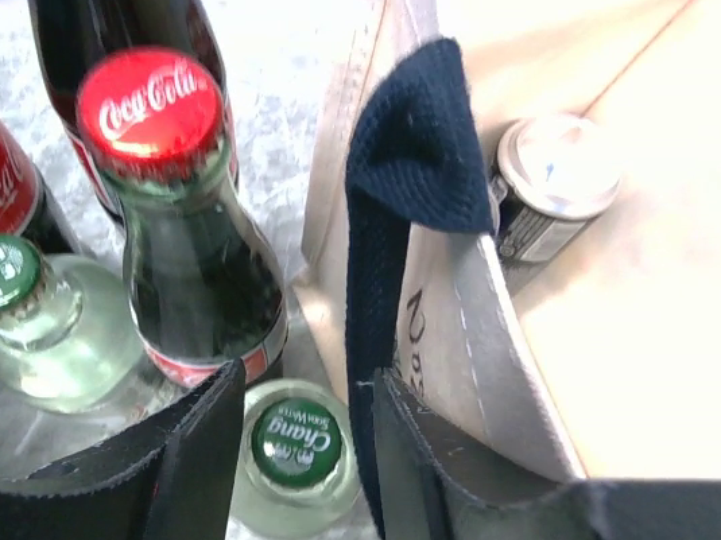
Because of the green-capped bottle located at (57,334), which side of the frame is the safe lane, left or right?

right

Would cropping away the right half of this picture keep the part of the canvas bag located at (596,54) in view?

no

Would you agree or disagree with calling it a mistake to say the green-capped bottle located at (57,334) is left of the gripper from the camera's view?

disagree

